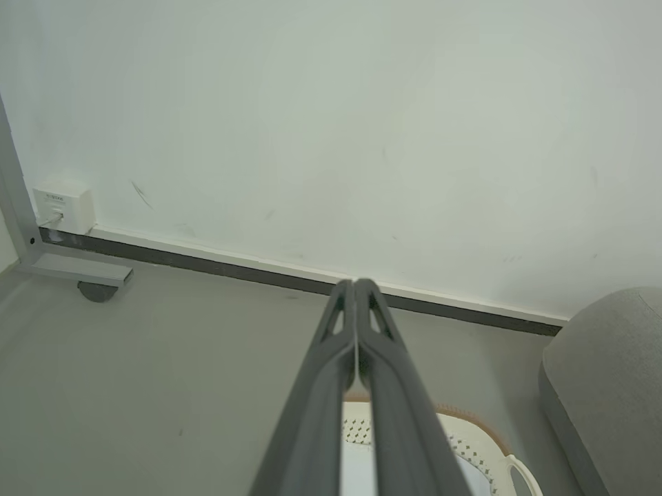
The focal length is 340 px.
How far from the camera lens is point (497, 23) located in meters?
0.528

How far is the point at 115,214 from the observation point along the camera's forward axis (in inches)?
29.12

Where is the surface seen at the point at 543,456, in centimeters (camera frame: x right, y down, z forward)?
(40.7, 39.9, 59.0)

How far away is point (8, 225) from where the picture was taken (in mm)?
575

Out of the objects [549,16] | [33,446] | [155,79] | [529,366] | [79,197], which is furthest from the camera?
[529,366]

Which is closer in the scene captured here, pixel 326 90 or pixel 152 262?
pixel 326 90

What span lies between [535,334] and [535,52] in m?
0.700

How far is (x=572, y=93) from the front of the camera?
0.574 metres

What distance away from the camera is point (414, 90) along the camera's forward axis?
588 mm

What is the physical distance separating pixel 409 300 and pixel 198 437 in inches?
21.33

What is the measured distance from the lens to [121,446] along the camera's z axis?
1.560 ft

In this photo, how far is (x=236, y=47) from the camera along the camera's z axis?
56.6 centimetres

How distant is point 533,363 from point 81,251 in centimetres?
109.6

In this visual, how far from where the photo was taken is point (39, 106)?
0.624 m

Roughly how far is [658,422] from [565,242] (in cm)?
42.6

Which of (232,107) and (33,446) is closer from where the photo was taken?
(33,446)

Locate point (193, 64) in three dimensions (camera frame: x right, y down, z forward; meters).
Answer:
(-0.230, -0.309, 0.581)

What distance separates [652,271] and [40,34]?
4.469 ft

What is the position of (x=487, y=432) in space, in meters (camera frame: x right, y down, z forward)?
(0.222, 0.264, 0.450)

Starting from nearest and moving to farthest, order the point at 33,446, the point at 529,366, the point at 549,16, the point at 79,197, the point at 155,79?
the point at 33,446, the point at 549,16, the point at 155,79, the point at 79,197, the point at 529,366

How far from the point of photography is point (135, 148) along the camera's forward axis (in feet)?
2.171

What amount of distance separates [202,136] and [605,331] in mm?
792

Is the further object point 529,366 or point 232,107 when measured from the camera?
point 529,366
